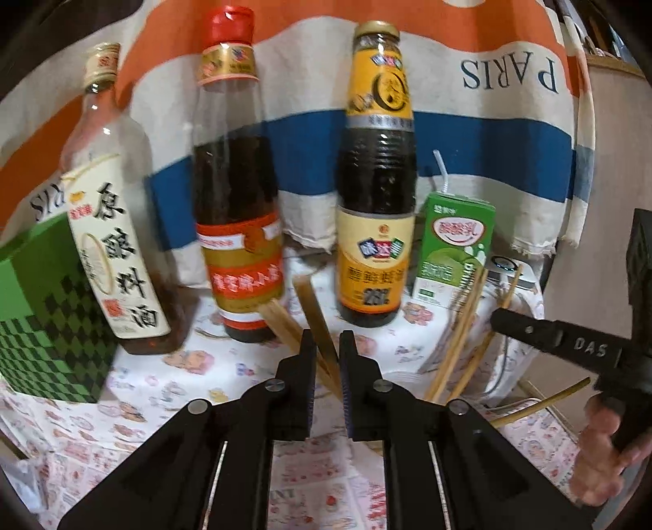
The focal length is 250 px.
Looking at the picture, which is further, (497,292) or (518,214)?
(497,292)

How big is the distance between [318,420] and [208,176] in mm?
244

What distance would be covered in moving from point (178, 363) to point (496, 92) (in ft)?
1.240

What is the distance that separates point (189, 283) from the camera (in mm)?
199

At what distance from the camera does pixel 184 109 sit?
0.126 meters

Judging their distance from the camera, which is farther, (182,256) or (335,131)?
(182,256)

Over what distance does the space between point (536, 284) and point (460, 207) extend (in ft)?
0.706

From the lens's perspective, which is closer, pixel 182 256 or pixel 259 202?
pixel 259 202

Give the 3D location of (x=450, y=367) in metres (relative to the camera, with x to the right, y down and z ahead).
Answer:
(0.110, 0.083, 0.187)

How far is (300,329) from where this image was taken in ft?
0.517

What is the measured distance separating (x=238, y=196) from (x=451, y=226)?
17.4 cm

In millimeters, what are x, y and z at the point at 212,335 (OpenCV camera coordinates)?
(-99, 55, 200)

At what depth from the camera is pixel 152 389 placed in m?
0.151

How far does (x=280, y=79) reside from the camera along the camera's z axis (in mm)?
146

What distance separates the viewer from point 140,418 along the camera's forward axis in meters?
0.162

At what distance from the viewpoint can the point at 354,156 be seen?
0.502 ft

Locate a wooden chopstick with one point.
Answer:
[316, 316]

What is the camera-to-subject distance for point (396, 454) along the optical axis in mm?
46
